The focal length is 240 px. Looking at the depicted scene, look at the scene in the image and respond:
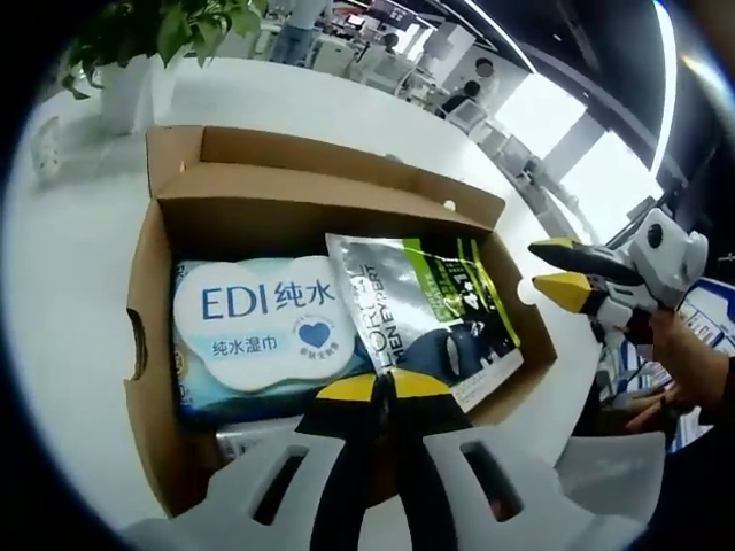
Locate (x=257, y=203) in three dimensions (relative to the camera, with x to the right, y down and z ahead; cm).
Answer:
(-6.7, -3.5, 12.2)

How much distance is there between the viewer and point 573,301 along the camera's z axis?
141 millimetres

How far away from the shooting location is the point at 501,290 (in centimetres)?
22.8

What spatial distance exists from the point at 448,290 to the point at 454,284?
1.2 centimetres

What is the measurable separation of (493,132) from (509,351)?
4.61m

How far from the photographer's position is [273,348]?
10.8cm

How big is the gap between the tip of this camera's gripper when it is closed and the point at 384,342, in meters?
0.01

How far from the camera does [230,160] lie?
213mm

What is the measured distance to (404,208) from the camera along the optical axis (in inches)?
7.67

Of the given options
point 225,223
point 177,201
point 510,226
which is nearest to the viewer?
point 177,201

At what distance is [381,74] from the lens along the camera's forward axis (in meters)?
2.11

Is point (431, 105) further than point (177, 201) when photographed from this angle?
Yes

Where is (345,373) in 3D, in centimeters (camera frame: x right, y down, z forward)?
(-1.7, 5.5, 11.6)

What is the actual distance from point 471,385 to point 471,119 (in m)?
3.31

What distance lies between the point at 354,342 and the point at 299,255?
0.07 m

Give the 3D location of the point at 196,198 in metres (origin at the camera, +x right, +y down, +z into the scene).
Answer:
(-0.096, -0.036, 0.100)

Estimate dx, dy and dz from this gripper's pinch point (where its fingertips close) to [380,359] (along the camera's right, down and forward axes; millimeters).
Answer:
(4, 1, 3)

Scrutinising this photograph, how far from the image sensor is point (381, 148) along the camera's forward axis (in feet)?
1.43

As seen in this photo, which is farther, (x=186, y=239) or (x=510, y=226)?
(x=510, y=226)

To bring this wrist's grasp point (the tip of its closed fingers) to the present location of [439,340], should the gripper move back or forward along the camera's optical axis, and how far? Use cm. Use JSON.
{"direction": "forward", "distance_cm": 2.8}

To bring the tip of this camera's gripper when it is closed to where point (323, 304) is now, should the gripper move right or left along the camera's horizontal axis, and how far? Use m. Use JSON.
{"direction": "left", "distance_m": 0.028}

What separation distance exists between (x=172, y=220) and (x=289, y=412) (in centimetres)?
12.4

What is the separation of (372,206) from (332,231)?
0.113ft

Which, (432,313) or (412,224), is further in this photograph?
(412,224)

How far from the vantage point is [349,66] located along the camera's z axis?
2176 mm

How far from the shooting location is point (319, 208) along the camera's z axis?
14.3cm

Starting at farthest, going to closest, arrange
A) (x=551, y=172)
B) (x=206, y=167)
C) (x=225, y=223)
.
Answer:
(x=551, y=172) → (x=206, y=167) → (x=225, y=223)
